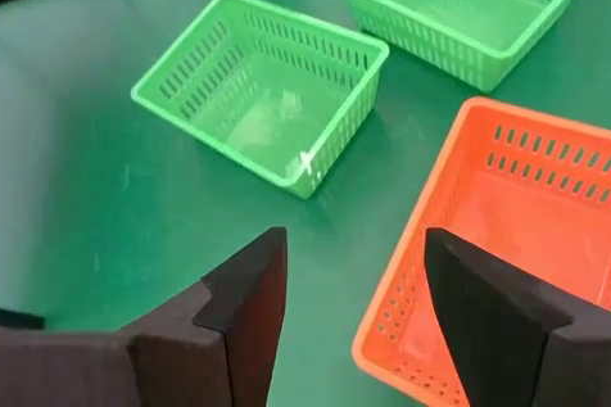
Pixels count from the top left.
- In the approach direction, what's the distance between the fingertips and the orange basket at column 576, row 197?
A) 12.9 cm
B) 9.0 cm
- A
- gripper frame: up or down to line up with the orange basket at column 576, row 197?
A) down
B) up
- A
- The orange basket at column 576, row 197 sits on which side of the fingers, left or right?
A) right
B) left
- A
